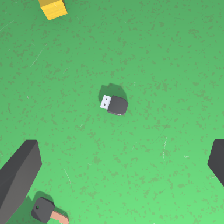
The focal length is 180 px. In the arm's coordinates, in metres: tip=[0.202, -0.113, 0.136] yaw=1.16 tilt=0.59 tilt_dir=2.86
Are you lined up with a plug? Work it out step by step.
Plug: pixel (114, 105)
Spot straight below the gripper: (124, 147)
Error right in the picture ~ -0.008 m
Error up in the picture ~ 0.044 m
Picture right, in the arm's axes = (cos(yaw), sin(yaw)) = (cos(1.16), sin(1.16)) = (0.399, 0.917)
Picture up, in the arm's axes = (-sin(yaw), cos(yaw)) = (-0.917, 0.399)
Move = error right * picture right + error up * picture up = -0.008 * (0.399, 0.917) + 0.044 * (-0.917, 0.399) = (-0.044, 0.010) m
Target = tip + move = (0.202, -0.113) + (-0.044, 0.010) = (0.158, -0.103) m
Length of the move = sqrt((-0.044)**2 + 0.010**2) = 0.045 m
Lined up (within 0.02 m)? 0.045 >= 0.02, so no
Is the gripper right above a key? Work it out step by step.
Key: pixel (47, 211)
Spot straight below the gripper: (124, 147)
Error right in the picture ~ -0.080 m
Error up in the picture ~ -0.065 m
Picture right, in the arm's axes = (cos(yaw), sin(yaw)) = (cos(1.16), sin(1.16)) = (0.399, 0.917)
Picture up, in the arm's axes = (-sin(yaw), cos(yaw)) = (-0.917, 0.399)
Move = error right * picture right + error up * picture up = -0.080 * (0.399, 0.917) + (-0.065) * (-0.917, 0.399) = (0.028, -0.099) m
Target = tip + move = (0.202, -0.113) + (0.028, -0.099) = (0.230, -0.212) m
Length of the move = sqrt(0.028**2 + (-0.099)**2) = 0.103 m
Lined up (within 0.02 m)? 0.103 >= 0.02, so no
